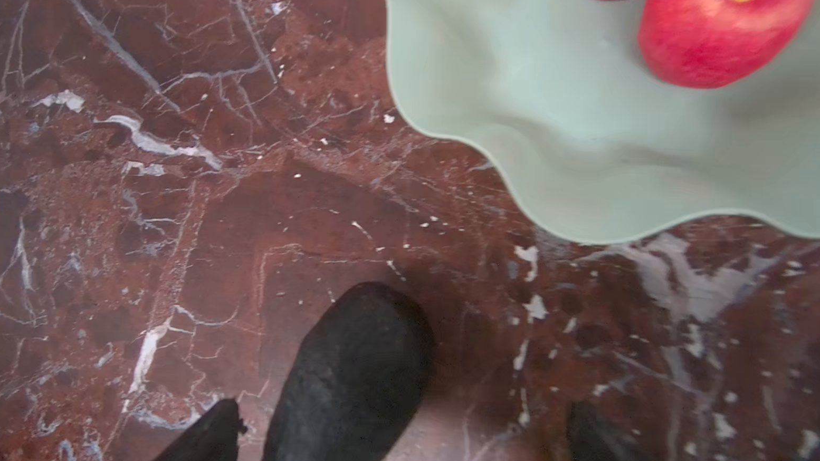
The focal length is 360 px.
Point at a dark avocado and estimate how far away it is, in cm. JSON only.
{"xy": [360, 372], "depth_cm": 13.2}
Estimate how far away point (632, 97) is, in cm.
18.2
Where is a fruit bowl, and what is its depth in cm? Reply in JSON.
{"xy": [620, 154], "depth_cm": 17.3}
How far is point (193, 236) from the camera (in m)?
0.227
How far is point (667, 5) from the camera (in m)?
0.147
